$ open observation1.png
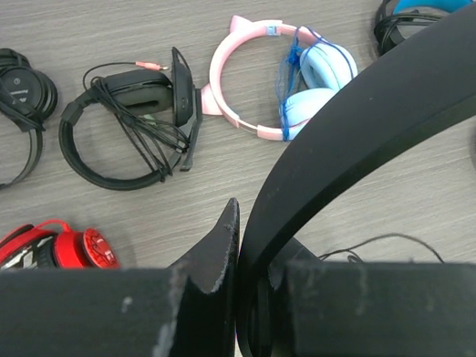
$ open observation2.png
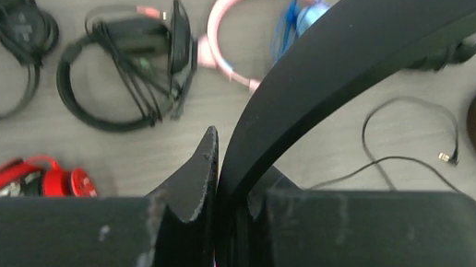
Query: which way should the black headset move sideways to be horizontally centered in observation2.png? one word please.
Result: Right.
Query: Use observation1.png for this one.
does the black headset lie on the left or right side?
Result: Left.
